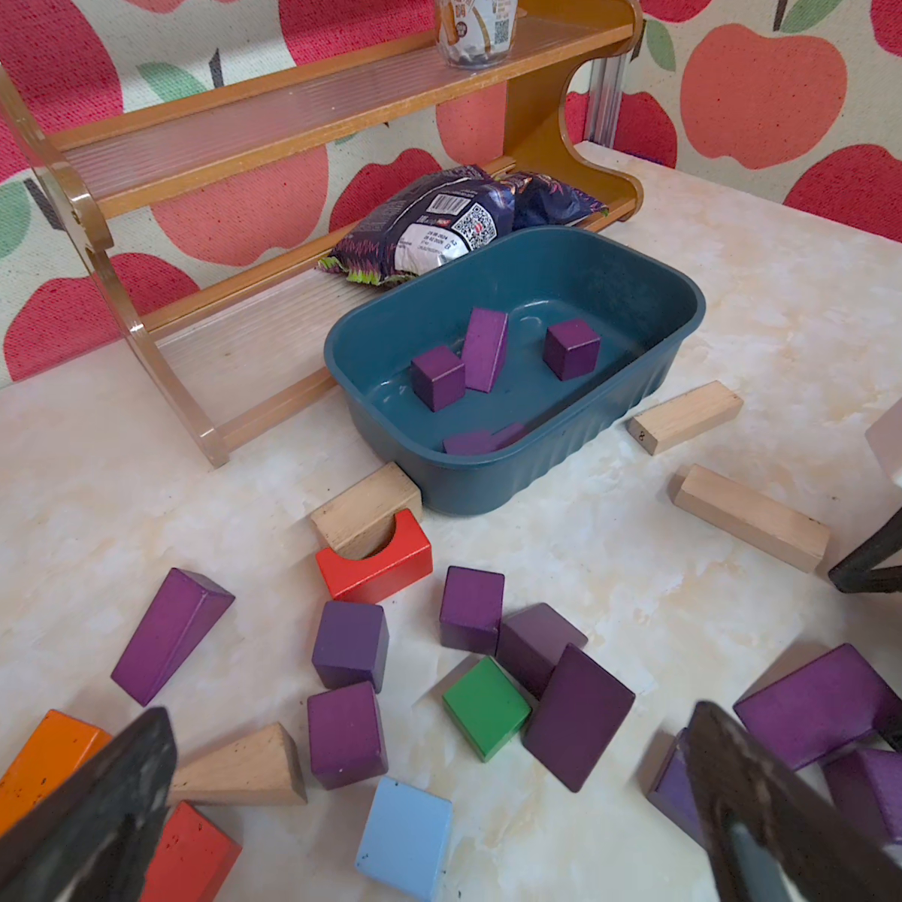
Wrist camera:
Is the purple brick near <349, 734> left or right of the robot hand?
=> left
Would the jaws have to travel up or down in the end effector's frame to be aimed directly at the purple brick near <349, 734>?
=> down
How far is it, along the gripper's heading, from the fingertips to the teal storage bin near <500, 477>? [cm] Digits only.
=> 17.4
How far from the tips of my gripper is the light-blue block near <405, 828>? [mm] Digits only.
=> 128
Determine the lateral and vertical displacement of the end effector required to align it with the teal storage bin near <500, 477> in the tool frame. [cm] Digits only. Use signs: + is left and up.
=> [-4.2, -5.3]
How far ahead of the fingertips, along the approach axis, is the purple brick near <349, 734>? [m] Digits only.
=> 0.075
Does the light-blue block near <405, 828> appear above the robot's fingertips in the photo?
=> no
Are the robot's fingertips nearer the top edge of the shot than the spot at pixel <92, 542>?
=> no
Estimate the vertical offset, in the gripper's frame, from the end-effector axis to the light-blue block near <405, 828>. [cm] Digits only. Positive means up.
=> -12.0
